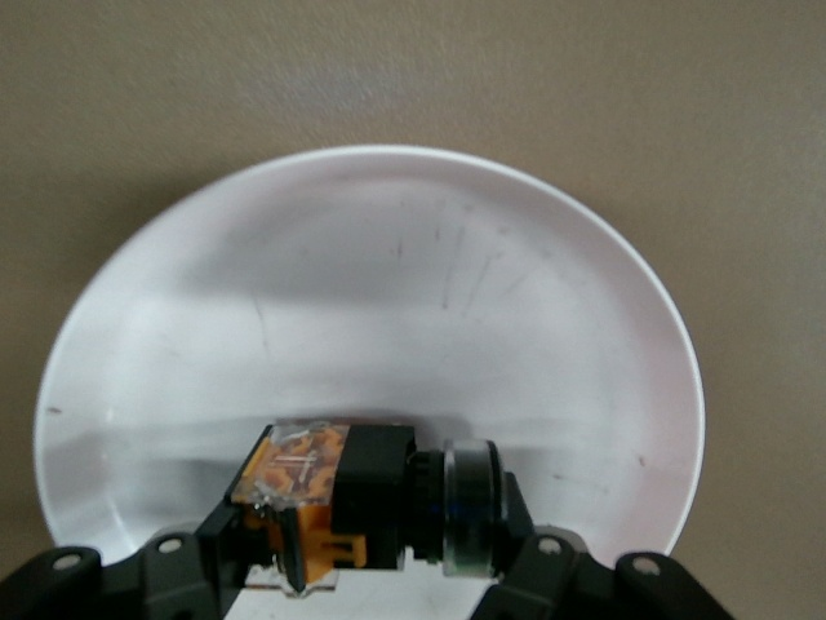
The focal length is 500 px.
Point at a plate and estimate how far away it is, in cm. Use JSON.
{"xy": [431, 289], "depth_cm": 14.3}
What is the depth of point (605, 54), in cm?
13.0
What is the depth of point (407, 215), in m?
0.135
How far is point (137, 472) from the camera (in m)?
0.149
